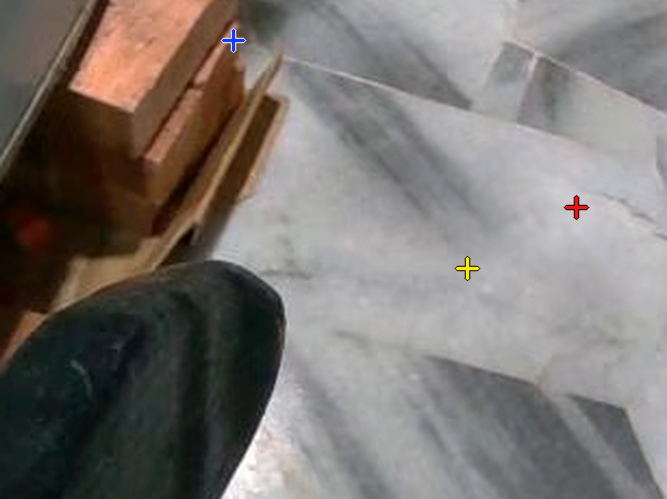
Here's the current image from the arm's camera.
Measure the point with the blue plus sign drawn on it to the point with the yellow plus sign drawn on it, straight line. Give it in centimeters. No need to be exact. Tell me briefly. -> About 32 centimeters.
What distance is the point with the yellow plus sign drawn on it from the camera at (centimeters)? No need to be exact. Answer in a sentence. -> It's about 89 centimeters away.
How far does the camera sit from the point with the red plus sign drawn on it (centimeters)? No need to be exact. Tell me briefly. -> Around 94 centimeters.
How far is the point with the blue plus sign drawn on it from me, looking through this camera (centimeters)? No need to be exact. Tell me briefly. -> Approximately 86 centimeters.
